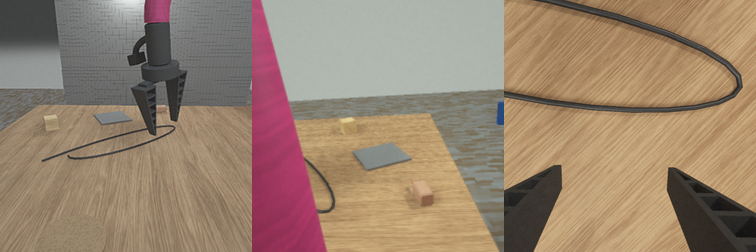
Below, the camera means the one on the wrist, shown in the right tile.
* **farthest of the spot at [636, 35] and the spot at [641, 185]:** the spot at [641, 185]
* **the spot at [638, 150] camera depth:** 0.21 m
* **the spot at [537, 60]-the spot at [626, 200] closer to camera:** the spot at [537, 60]
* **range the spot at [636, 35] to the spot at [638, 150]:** 0.10 m
